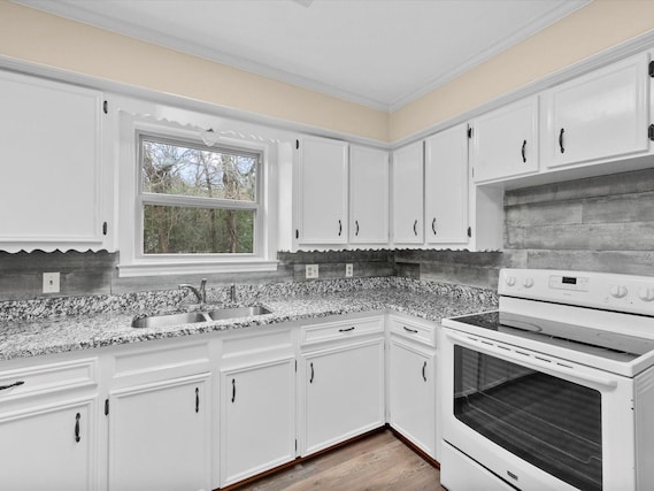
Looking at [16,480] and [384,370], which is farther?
[384,370]

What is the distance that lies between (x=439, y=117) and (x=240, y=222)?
1735 millimetres

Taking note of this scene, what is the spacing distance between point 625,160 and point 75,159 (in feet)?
8.66

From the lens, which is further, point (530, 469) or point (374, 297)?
point (374, 297)

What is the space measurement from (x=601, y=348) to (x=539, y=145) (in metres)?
1.05

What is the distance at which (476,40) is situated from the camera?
2040mm

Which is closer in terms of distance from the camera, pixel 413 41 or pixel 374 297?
pixel 413 41

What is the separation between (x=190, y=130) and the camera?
2.25m

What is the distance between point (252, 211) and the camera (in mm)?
2574

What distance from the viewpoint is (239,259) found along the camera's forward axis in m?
2.45

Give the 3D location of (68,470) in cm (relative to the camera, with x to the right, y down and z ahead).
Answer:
(-111, 97, 138)

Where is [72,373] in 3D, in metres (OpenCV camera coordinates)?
(-1.10, 0.55, 1.39)

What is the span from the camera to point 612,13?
5.25ft

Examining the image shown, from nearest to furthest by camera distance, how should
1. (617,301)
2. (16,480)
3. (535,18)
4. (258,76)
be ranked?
1. (16,480)
2. (617,301)
3. (535,18)
4. (258,76)

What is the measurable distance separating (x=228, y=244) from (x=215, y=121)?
88 centimetres

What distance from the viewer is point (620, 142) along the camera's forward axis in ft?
4.75

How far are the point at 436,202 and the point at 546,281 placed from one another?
0.87m

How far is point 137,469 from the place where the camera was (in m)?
1.52

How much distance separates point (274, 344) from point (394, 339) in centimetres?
86

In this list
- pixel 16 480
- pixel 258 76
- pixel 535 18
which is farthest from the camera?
pixel 258 76

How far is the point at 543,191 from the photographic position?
203cm

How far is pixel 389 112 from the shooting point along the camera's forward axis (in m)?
2.96

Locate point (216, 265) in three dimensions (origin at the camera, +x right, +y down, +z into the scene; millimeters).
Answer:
(-792, 140, 2314)
